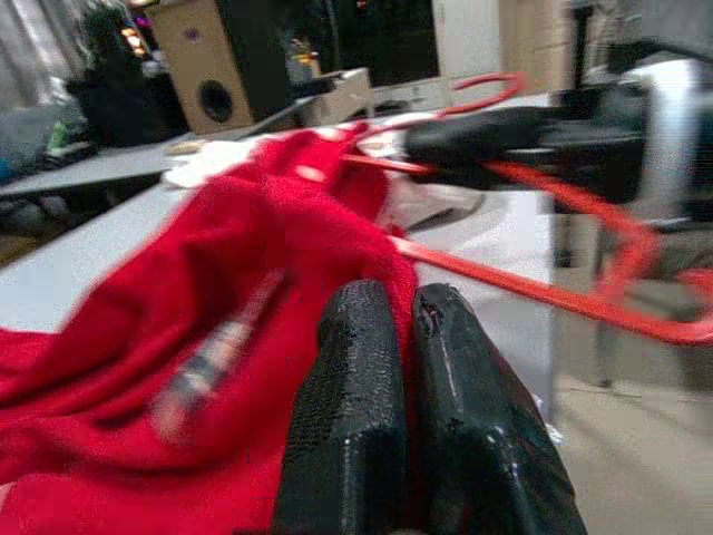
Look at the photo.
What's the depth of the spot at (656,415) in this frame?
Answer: Approximately 91.1 cm
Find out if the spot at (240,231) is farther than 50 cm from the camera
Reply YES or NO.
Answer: NO
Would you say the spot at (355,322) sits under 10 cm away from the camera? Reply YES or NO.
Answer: YES
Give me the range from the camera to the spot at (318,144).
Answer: Approximately 24.3 cm
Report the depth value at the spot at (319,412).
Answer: Approximately 6.1 cm
